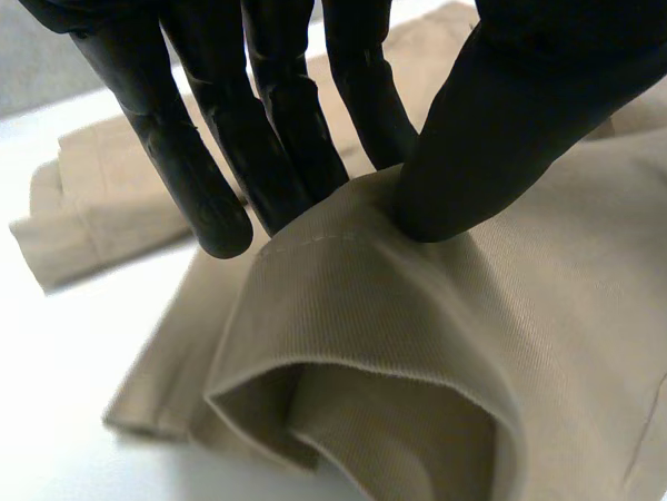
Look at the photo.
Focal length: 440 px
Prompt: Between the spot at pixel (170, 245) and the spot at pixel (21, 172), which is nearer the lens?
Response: the spot at pixel (170, 245)

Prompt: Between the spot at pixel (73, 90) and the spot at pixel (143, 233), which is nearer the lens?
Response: the spot at pixel (143, 233)

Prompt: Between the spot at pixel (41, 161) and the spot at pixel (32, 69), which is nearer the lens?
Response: the spot at pixel (41, 161)

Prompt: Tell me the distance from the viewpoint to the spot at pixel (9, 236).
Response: 43.6 cm

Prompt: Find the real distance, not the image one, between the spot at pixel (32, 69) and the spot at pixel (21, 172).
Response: 21.7 cm

